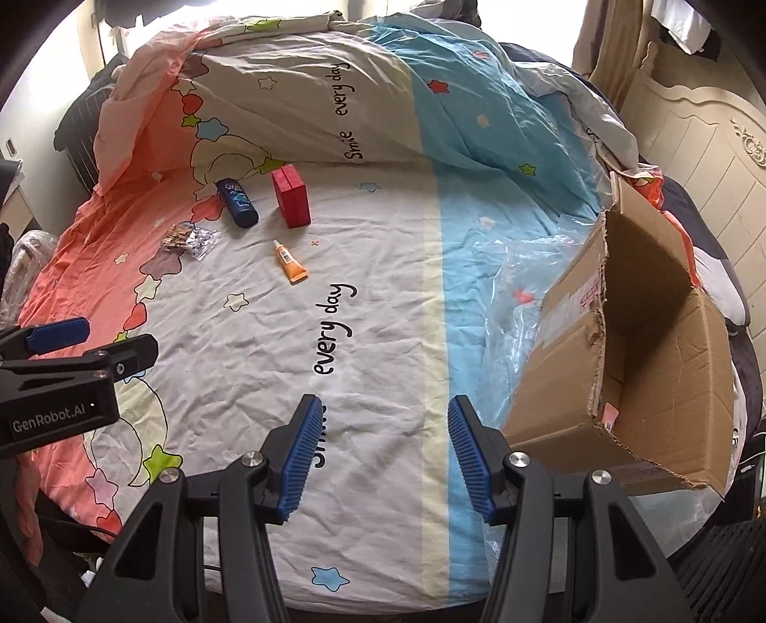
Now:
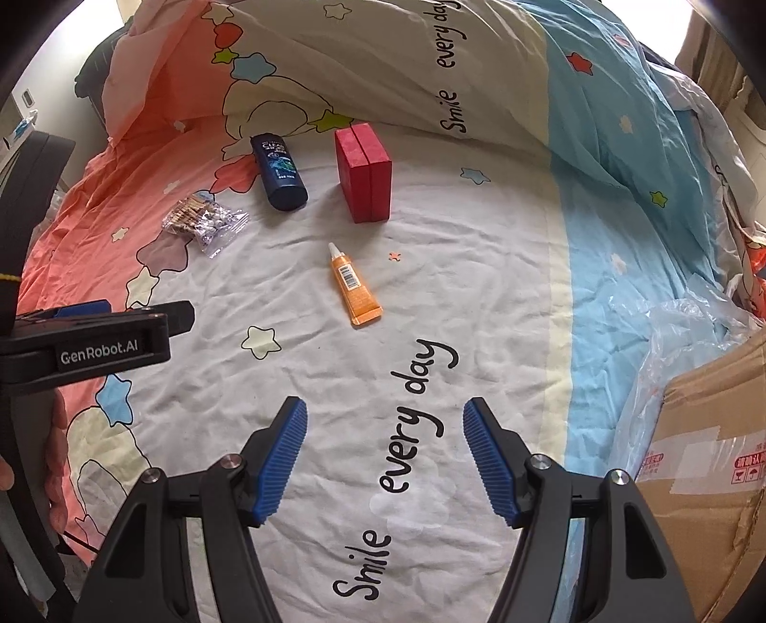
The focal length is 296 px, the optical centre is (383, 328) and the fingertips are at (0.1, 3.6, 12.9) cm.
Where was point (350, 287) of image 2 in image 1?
[287, 261]
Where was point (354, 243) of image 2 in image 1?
[290, 239]
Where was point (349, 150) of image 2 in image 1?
[280, 182]
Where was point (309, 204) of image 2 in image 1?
[260, 221]
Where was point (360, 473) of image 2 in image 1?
[301, 365]
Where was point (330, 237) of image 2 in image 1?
[274, 239]
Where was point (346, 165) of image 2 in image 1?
[279, 192]
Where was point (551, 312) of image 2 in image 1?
[424, 259]
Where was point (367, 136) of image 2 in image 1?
[291, 172]
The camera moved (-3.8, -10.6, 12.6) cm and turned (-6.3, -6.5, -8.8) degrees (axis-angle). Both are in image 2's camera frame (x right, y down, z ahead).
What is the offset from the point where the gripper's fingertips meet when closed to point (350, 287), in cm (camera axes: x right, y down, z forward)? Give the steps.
In image 1: (287, 261)
Lens distortion: too large to triangulate
Depth by eye: about 22.5 cm
Right of the camera = (x - centre x) * depth / focal length = (350 - 383) * 22.5 / 296 = -2.5 cm
Down from the camera = (y - centre y) * depth / focal length = (287 - 328) * 22.5 / 296 = -3.1 cm
From the fingertips = (right, down, depth) - fingertips = (-2.5, -3.1, 22.5) - (0.1, 3.6, 12.9) = (-2.6, -6.7, 9.6) cm
If I closed now, would that point be between the fingertips? no
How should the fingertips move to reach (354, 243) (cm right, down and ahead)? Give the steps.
In image 1: (290, 239)
Lens distortion: too large to triangulate
Depth by eye: about 25.3 cm
Right of the camera: about -2.6 cm
Down from the camera: about -7.5 cm
From the fingertips = (right, down, depth) - fingertips = (-2.6, -7.5, 25.3) - (0.1, 3.6, 12.9) = (-2.7, -11.1, 12.4) cm
If I closed now, would that point be between the fingertips? no
